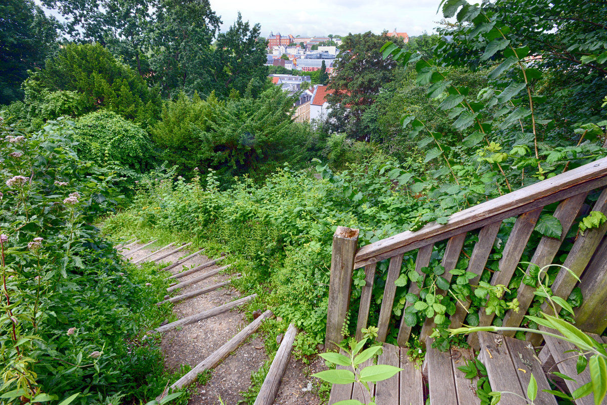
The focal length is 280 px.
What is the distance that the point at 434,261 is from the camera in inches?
60.2

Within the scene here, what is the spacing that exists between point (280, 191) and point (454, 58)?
2.60 m

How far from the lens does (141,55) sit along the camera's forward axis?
20109 millimetres

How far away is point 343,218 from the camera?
7.84ft

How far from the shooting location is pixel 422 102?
12602 millimetres

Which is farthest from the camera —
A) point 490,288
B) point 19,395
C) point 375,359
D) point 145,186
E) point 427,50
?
point 145,186

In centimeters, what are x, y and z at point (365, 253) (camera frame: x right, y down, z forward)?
(35, 28, 157)

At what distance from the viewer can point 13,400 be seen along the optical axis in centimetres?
111

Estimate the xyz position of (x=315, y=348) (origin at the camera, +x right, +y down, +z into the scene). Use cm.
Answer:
(9, 107, 208)

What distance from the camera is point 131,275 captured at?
284cm

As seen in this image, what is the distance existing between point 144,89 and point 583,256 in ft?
62.0

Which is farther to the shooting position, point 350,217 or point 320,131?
point 320,131

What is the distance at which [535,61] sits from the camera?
10.1 ft

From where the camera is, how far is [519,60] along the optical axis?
1.47 meters

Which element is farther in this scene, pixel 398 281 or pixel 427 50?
pixel 427 50

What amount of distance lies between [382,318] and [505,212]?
2.94 ft

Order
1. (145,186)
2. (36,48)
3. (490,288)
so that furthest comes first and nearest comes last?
(36,48), (145,186), (490,288)

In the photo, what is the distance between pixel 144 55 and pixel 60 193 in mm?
22937

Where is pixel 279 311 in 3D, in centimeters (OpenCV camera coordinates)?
(-21, 95, 248)

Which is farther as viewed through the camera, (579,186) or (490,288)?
(490,288)

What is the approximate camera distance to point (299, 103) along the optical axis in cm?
4431

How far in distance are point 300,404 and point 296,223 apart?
1.56 metres

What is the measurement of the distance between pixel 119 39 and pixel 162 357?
24915 millimetres
